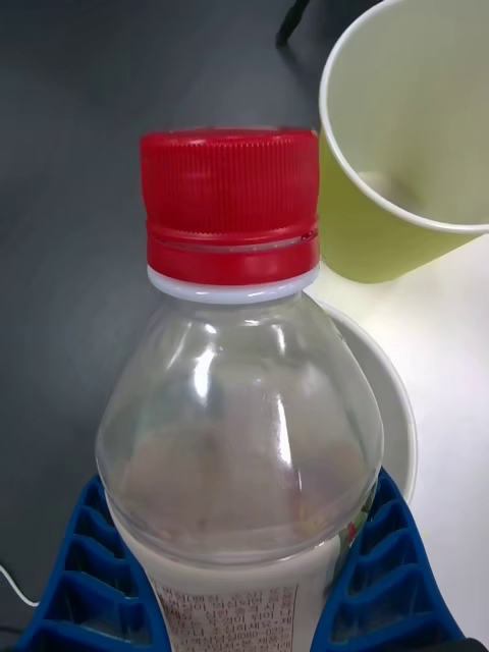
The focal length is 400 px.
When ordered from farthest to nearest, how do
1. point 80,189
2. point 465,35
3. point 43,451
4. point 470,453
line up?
point 80,189 → point 43,451 → point 470,453 → point 465,35

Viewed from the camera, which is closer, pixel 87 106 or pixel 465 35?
pixel 465 35

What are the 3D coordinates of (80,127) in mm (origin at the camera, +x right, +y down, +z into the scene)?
(-576, -712, 1411)

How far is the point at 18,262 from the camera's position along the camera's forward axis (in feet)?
4.335

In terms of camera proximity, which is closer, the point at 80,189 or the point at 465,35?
the point at 465,35

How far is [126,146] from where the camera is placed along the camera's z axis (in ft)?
4.563

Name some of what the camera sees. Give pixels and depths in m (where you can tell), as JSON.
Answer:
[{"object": "green bin", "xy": [409, 133], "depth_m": 0.440}, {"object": "plastic bottle", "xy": [239, 428]}]

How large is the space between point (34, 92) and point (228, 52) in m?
0.724

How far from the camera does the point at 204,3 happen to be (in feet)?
4.885

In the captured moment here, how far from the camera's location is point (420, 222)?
29.1 cm

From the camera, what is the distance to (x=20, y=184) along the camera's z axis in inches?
54.17

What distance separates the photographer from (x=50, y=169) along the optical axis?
1.384 metres

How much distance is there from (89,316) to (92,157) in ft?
1.862

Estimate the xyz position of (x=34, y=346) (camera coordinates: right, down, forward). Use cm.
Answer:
(-66.4, 6.0, 126.7)

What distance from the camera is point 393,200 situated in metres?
0.539

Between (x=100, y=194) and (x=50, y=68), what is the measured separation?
1.808 ft

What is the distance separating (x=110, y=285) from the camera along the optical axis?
4.244 feet

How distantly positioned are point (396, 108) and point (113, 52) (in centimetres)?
146.0
